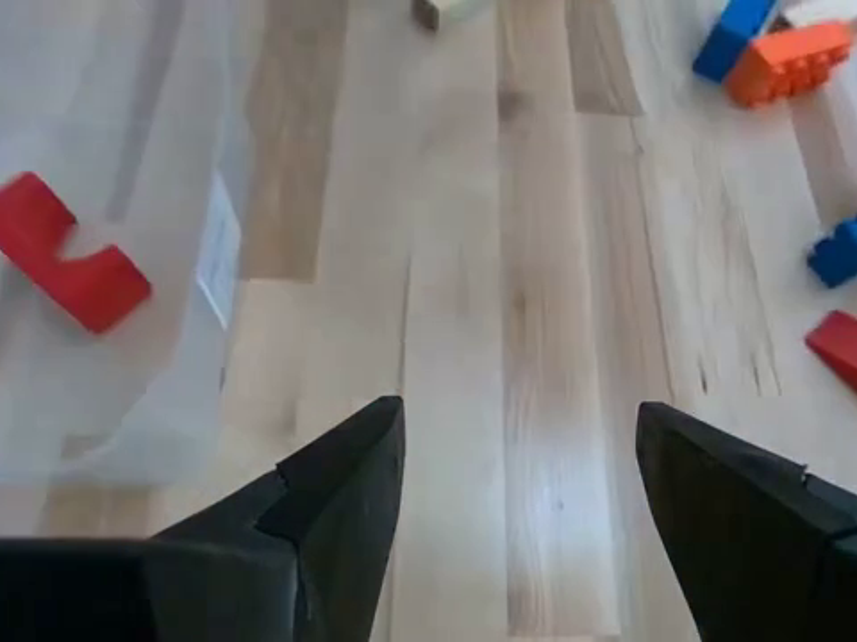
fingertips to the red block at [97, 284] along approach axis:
5 inches.
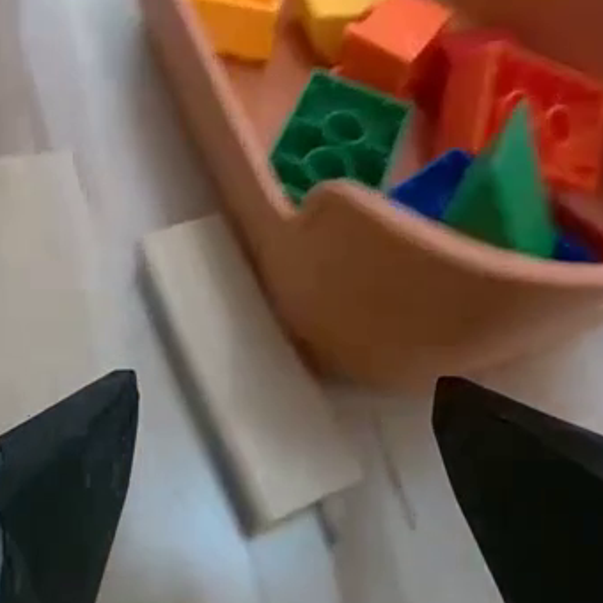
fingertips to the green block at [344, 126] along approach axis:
3 inches.
